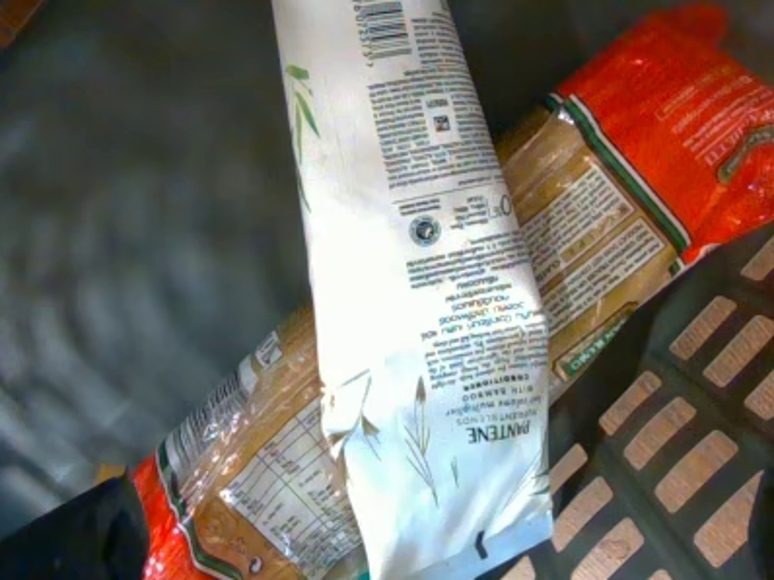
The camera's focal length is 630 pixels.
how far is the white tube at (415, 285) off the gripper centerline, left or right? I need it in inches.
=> Left by 0.4 inches
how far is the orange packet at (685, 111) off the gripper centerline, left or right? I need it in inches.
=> Right by 2.7 inches
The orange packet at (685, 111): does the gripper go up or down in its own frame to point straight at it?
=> Up
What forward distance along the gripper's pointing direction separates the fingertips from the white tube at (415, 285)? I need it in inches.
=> 3.4 inches
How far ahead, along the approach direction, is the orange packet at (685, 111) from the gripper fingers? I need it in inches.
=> 4.6 inches
